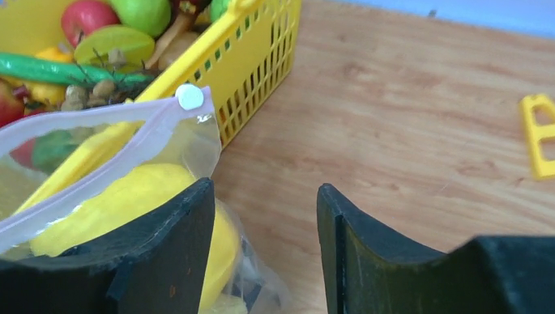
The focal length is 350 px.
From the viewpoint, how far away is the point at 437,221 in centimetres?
45.8

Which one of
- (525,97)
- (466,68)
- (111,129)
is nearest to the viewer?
(111,129)

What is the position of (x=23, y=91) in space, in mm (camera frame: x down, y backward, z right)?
(-83, -428, -318)

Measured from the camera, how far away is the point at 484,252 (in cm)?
3.4

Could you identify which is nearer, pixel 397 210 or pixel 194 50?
pixel 194 50

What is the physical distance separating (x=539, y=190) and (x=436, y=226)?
152mm

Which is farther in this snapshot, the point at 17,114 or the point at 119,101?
the point at 17,114

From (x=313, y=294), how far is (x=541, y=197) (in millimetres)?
329

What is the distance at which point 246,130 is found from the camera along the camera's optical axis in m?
0.537

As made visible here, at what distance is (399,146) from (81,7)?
48.0 centimetres

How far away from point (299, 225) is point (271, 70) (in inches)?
8.65

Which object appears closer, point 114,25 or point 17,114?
point 17,114

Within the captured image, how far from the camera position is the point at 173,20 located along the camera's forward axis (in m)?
0.495

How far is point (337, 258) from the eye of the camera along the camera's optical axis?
9.4 cm

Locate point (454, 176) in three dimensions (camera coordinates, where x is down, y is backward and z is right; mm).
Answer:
(26, -482, 246)

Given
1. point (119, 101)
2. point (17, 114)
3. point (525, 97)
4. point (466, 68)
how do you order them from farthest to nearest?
1. point (466, 68)
2. point (525, 97)
3. point (17, 114)
4. point (119, 101)

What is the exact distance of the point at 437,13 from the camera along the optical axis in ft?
2.041

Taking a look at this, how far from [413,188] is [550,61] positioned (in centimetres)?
33.0

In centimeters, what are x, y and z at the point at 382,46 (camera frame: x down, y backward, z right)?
(-19.0, -59.0, 18.0)

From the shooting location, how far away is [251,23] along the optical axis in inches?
14.20

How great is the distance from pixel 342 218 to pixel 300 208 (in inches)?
15.14

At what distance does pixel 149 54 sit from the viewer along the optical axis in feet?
1.508

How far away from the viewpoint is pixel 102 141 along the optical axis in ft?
0.865
